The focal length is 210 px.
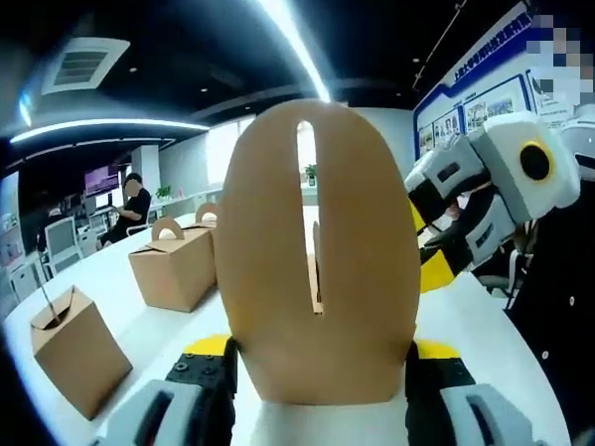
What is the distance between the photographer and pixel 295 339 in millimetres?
86

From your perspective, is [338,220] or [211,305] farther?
[211,305]

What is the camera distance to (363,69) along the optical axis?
2651 millimetres

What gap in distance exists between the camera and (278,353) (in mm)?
91

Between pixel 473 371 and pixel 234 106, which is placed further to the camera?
pixel 234 106

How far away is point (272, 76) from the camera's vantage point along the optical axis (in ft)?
9.704

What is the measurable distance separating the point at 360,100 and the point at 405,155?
1.560 metres

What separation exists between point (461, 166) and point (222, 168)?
5.440 metres

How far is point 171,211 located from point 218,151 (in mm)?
2010

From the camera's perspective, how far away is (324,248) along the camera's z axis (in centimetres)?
7.6

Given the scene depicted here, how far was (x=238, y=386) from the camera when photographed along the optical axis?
4.94 inches

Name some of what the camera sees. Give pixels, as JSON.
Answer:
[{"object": "white table", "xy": [142, 332]}]

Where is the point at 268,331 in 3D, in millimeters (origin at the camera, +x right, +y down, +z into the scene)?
(-14, 50, 88)

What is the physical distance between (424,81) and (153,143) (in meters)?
6.403

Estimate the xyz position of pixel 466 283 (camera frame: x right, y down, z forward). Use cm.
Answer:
(24.3, 8.2, 22.2)

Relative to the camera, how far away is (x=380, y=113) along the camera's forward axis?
3872 millimetres

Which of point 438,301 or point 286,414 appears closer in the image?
point 286,414

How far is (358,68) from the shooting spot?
103.46 inches
